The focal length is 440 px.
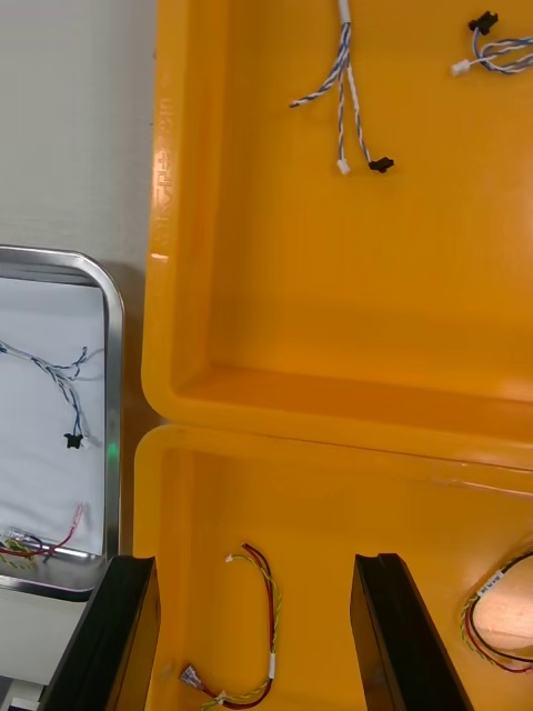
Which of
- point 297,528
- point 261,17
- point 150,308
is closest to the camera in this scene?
point 150,308

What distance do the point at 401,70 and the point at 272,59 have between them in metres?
0.076

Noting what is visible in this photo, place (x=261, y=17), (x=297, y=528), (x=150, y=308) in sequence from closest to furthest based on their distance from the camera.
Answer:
(x=150, y=308), (x=261, y=17), (x=297, y=528)

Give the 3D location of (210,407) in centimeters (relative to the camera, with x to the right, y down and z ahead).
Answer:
(-2.6, 2.9, 24.3)

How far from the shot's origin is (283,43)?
10.14 inches

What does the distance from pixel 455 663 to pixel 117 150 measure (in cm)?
44.0

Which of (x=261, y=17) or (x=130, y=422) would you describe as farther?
(x=130, y=422)

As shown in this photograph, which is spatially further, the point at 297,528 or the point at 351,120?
the point at 297,528

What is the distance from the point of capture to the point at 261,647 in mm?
346

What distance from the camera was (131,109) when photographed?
280mm

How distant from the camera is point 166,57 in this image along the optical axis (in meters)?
0.208

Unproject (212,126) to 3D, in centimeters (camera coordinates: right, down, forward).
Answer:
(-2.7, -13.9, 26.3)

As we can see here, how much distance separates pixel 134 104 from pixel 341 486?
29.0 cm

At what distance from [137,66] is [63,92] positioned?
0.052 m

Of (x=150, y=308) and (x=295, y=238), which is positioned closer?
(x=150, y=308)

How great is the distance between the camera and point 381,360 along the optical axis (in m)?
0.288

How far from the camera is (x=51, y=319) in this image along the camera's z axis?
0.314 meters

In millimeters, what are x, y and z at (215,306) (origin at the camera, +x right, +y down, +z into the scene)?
(-28, -33, 296)

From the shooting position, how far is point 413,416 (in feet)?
0.808

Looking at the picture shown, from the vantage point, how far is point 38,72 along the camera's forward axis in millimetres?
283

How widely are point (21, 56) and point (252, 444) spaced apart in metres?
0.290

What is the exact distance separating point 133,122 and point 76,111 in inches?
1.58

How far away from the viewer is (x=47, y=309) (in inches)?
12.32
